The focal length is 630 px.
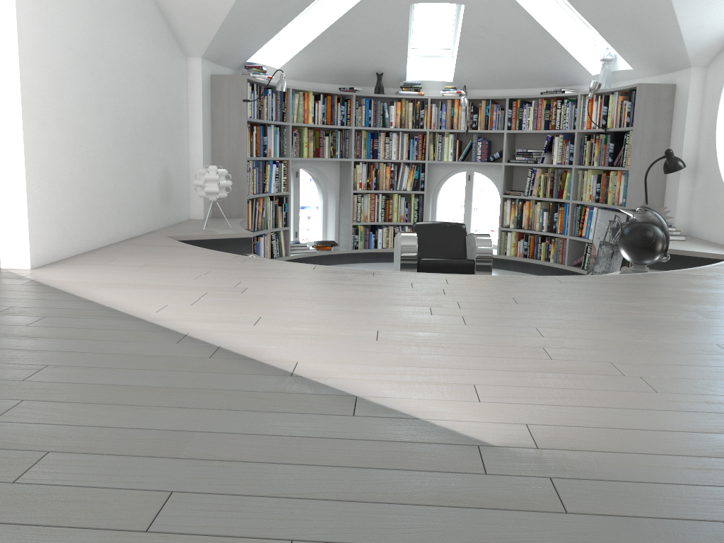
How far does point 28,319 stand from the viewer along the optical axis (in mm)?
2376

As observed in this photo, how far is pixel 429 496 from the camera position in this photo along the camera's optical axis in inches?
48.1

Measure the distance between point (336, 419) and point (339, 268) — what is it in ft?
6.79

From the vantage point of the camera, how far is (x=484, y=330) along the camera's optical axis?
240cm

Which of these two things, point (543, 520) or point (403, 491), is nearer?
point (543, 520)

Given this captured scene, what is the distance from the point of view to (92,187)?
3985mm

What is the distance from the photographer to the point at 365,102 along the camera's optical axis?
753 centimetres

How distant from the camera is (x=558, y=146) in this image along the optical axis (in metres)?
7.03

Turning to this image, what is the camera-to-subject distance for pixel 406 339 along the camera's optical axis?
225cm

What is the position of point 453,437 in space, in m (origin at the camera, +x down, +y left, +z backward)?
(0.44, -0.22, -1.48)

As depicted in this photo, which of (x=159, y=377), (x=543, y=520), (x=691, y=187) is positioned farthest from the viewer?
(x=691, y=187)

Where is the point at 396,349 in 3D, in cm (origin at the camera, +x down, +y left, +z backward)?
(33, -12, -214)

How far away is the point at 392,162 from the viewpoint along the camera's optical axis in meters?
7.72

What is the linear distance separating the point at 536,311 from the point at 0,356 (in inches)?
80.1

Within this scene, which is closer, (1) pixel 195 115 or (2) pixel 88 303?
(2) pixel 88 303

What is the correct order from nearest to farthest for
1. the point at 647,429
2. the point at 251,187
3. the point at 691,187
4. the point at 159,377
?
the point at 647,429
the point at 159,377
the point at 691,187
the point at 251,187

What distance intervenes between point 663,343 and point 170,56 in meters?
4.47

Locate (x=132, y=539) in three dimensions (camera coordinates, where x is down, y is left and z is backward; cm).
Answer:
(49, 39, -106)

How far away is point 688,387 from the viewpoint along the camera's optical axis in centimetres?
185

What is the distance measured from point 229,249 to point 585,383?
11.8 ft

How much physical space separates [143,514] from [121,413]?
1.58ft

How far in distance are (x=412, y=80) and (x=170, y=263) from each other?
5003 millimetres

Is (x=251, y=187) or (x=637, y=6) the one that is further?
(x=251, y=187)
